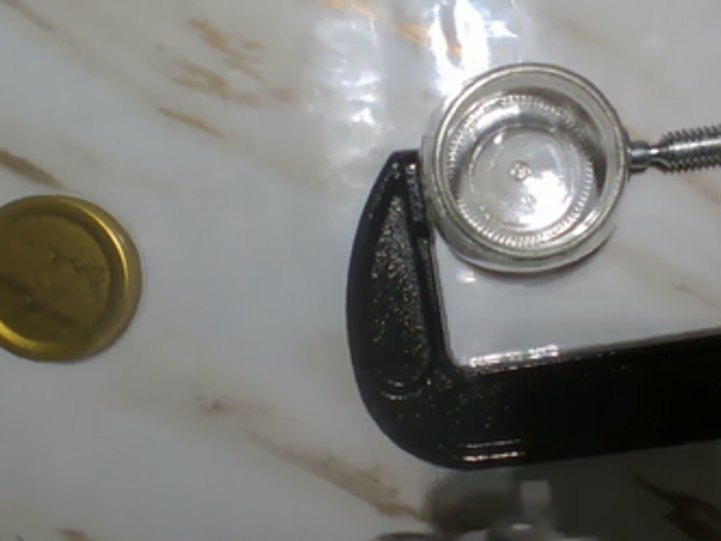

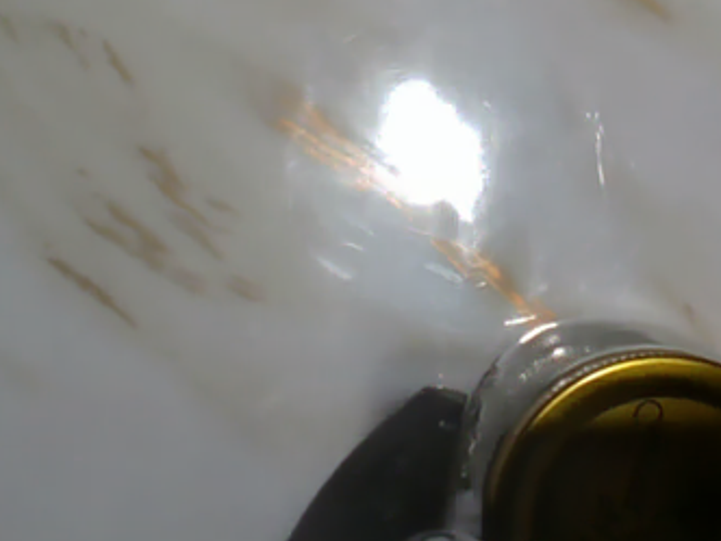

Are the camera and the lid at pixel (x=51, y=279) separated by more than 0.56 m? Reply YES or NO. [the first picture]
NO.
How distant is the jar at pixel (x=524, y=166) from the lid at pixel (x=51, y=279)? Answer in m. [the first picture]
Around 0.207 m.
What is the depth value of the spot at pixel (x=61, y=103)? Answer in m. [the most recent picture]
Around 0.290 m.
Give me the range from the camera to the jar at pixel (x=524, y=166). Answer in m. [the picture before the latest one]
Around 0.420 m.
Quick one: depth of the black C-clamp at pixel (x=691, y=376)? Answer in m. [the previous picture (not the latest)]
Around 0.406 m.
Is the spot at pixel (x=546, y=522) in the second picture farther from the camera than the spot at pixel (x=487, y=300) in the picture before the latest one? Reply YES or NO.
NO.
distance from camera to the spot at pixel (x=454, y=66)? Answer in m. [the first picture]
Around 0.423 m.
